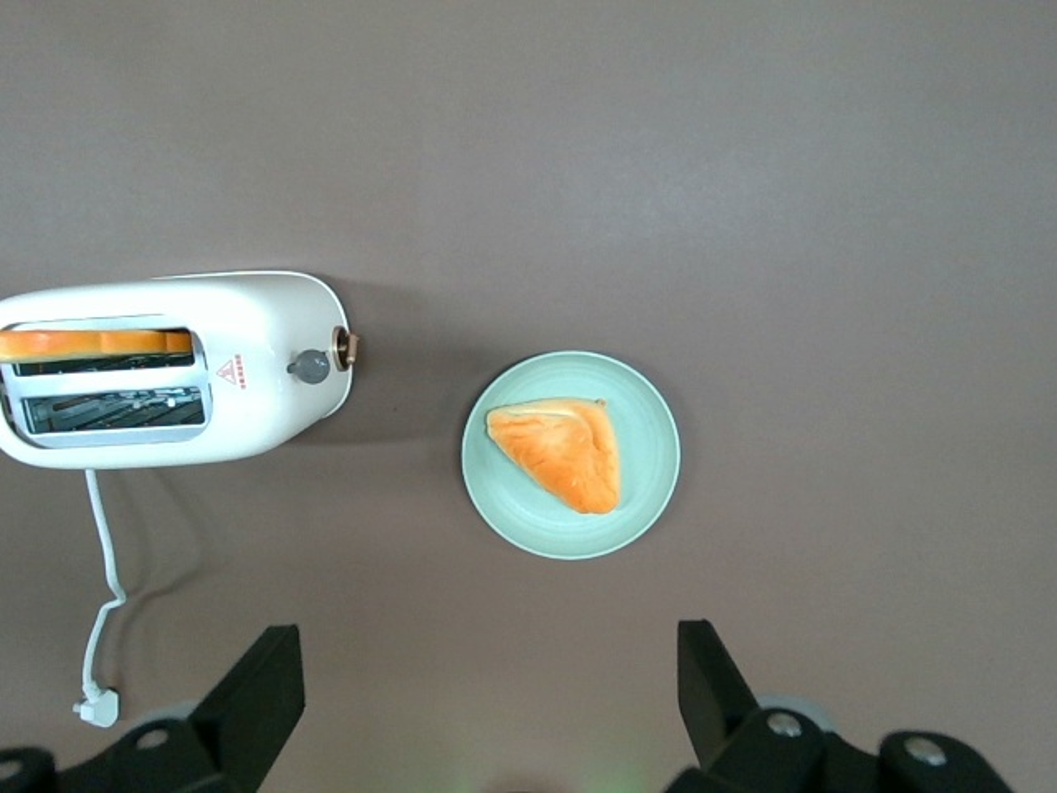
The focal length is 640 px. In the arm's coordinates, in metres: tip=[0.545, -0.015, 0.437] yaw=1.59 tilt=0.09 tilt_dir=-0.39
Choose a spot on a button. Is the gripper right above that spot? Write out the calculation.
Button: pixel (311, 367)
Spot straight below the gripper: (543, 356)
Offset right in the image ≈ -0.159 m
Offset up in the image ≈ 0.015 m
Image right, in the arm's axes = (cos(yaw), sin(yaw)) = (cos(1.59), sin(1.59)) = (-0.019, 1.000)
Image up, in the arm's axes = (-sin(yaw), cos(yaw)) = (-1.000, -0.019)
Move = offset right × image right + offset up × image up = -0.159 × (-0.019, 1.000) + 0.015 × (-1.000, -0.019) = (-0.012, -0.159) m
Target = tip + move = (0.545, -0.015) + (-0.012, -0.159) = (0.533, -0.174) m
Distance to move = √((-0.012)² + (-0.159)²) = 0.159 m
Lined up (within 0.02 m)? 0.159 ≥ 0.02, so no
